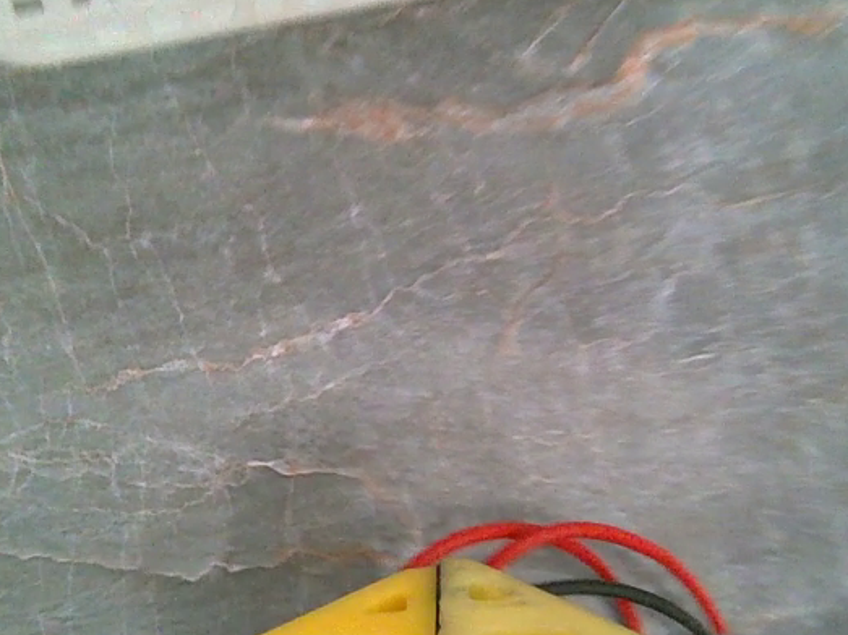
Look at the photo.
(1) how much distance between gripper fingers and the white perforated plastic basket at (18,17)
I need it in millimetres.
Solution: 122 mm
